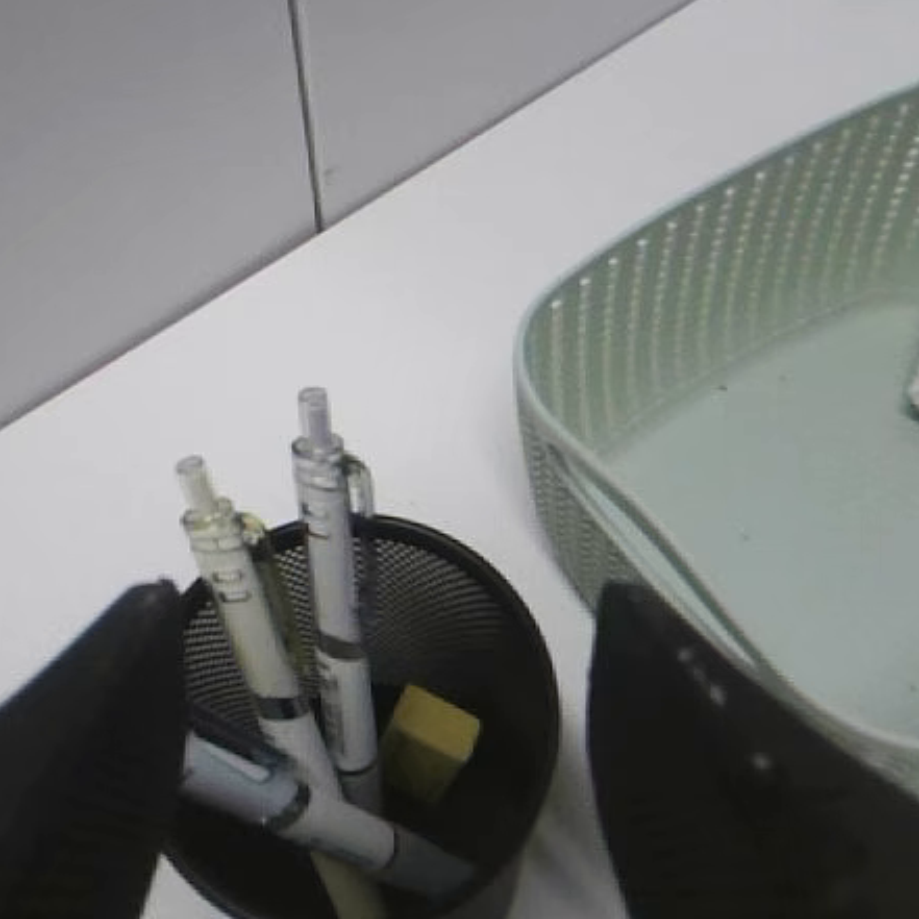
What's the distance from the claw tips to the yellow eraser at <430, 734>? I'd put it at 4.4 in.
